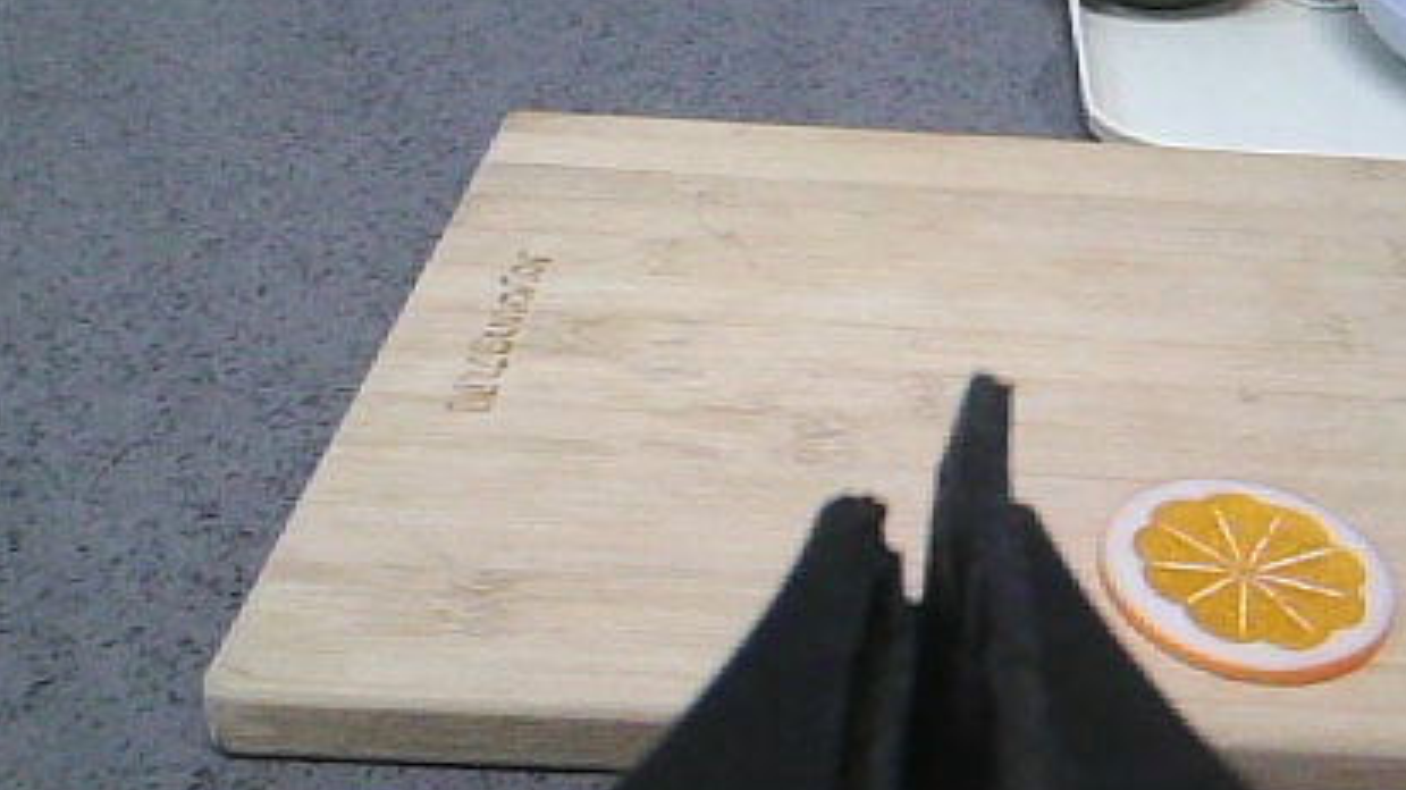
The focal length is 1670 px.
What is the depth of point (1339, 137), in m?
0.557
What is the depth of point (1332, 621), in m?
0.324
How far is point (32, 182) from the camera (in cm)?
48.5
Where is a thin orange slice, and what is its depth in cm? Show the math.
Position in the image: (1234, 573)
Endpoints: (1104, 533), (1388, 628)
Apparent span = sqrt((1388 - 1104)^2 + (628 - 533)^2) = 299 px
Physical span ≈ 5.8 cm
Distance = focal length * physical span / apparent span = 1670 * 5.8 / 299 = 32.4 cm
